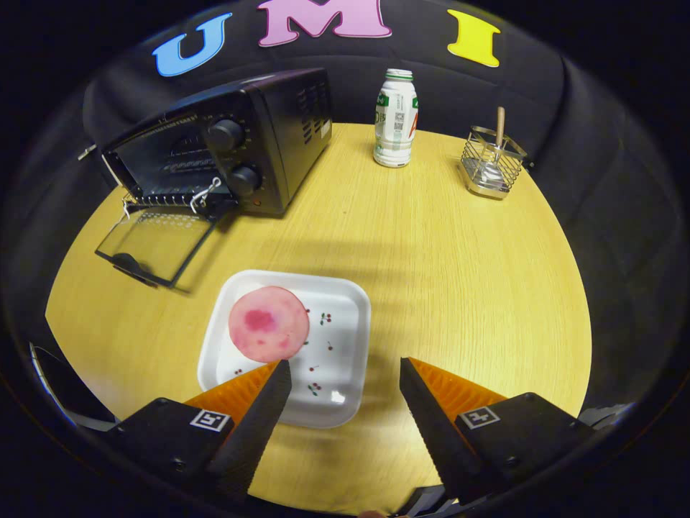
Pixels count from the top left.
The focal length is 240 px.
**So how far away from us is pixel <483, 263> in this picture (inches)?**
I'd say 10.2 in.

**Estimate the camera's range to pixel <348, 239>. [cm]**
Depth: 29.0 cm.

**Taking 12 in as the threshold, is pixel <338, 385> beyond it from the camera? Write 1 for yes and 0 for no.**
0

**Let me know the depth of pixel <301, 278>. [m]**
It's roughly 0.249 m from the lens.

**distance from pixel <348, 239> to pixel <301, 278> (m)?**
Around 0.083 m, point to point.

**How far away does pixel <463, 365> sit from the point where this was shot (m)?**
Depth: 0.191 m.

